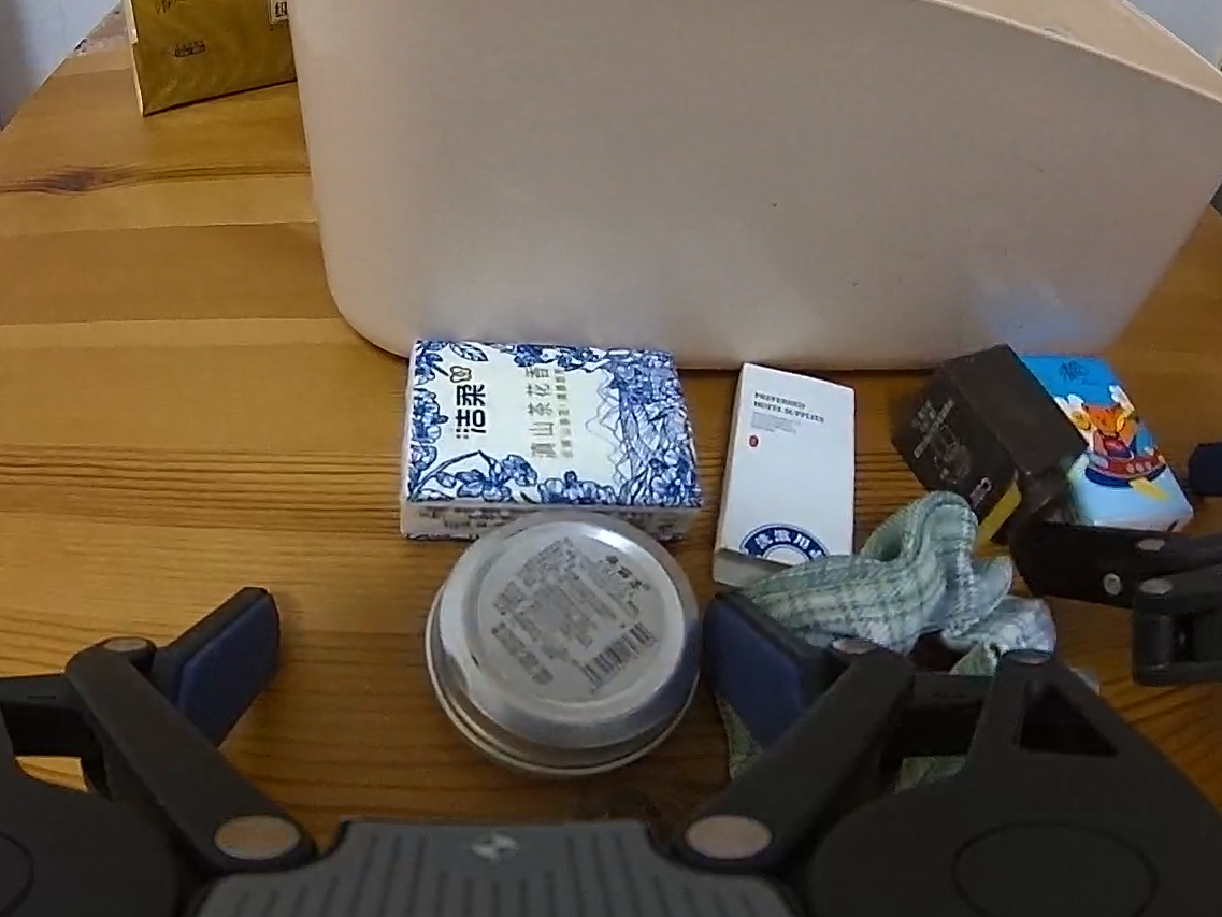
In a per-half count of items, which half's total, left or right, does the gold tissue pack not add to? Right.
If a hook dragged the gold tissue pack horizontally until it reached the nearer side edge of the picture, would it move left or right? Left.
